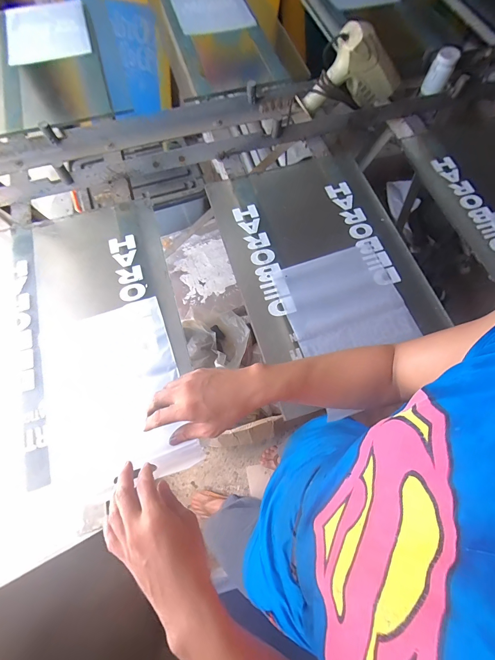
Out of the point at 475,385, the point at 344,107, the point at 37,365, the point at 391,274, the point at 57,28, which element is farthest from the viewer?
the point at 57,28

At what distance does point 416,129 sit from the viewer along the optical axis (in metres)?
0.849

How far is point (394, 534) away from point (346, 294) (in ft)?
1.587

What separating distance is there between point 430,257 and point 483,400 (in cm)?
144.8

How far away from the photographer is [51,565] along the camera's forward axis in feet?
2.649

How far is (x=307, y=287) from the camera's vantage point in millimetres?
656

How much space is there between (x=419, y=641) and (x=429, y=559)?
0.048 meters

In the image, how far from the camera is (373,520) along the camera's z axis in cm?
28.5

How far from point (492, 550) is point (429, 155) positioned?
1.007m

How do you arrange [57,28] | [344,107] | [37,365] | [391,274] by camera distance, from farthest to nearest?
[57,28]
[344,107]
[391,274]
[37,365]

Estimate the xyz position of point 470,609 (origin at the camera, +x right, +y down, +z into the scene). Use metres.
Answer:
(0.131, 0.165, 0.175)

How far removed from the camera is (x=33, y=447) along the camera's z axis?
54.7 centimetres

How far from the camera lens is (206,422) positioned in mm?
364

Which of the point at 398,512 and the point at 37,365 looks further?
the point at 37,365

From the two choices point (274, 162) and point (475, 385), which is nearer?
point (475, 385)

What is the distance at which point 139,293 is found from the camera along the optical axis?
0.658 meters

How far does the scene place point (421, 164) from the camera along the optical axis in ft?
2.704

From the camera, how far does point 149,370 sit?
23.83 inches

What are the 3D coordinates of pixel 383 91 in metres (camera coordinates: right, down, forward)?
(0.394, -0.691, 0.862)

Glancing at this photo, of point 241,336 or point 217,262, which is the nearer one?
point 241,336

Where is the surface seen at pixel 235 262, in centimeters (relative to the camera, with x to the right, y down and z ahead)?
(-2.9, -15.3, 67.7)

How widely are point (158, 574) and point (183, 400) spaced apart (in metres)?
0.167

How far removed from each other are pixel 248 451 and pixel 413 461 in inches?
47.79
